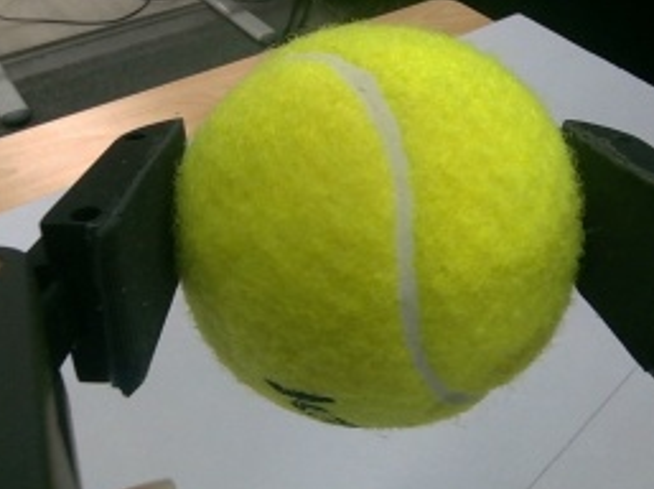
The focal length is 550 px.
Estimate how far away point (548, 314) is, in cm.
8.8
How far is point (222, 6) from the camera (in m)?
1.965
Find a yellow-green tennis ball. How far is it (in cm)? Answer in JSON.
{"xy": [377, 189], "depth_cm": 7.6}
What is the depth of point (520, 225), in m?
0.080
